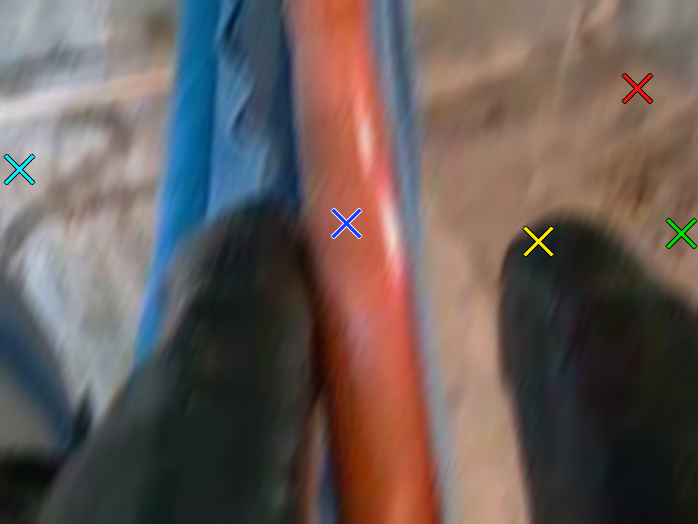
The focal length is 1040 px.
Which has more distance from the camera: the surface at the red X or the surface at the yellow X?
surface at the red X
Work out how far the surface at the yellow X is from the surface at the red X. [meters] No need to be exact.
1.19
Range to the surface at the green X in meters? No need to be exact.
1.09
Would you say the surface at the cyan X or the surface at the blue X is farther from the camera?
surface at the cyan X
